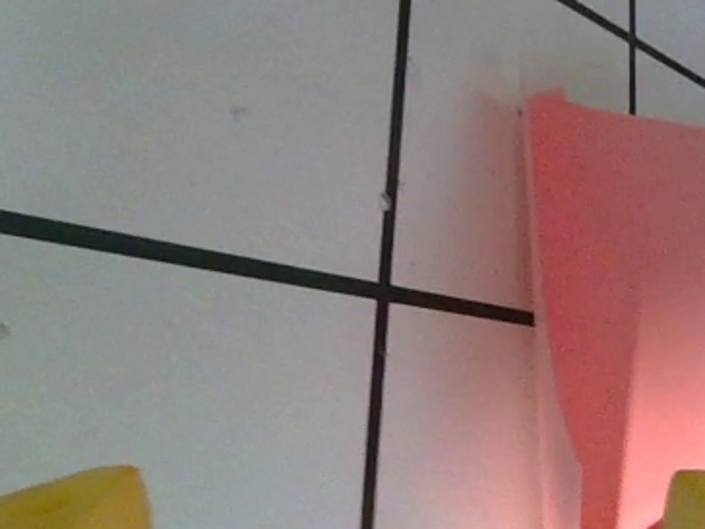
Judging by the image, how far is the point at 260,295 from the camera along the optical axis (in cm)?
15.7

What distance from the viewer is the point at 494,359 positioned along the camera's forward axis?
0.643 ft

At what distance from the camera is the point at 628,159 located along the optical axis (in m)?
0.216

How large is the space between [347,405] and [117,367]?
0.051 m

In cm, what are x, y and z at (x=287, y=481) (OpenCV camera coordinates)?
(-1.3, 4.3, 15.7)

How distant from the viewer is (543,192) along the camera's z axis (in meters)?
0.213

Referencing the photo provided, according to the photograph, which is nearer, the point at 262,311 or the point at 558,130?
the point at 262,311

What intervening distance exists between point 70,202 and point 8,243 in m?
0.012

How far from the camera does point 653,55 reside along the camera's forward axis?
25.9 centimetres

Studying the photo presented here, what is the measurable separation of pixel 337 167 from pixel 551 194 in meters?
0.072

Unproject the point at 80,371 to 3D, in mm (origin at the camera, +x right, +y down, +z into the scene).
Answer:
(-46, 18, 135)

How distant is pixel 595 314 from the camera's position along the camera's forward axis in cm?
21.3

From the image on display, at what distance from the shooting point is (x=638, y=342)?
215 mm

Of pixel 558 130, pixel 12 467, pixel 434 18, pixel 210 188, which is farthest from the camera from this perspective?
pixel 558 130

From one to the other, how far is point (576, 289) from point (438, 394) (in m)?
0.056

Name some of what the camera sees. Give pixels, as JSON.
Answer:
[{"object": "plane", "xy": [673, 281]}]

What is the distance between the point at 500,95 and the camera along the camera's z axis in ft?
0.679

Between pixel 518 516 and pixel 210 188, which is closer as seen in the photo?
pixel 210 188
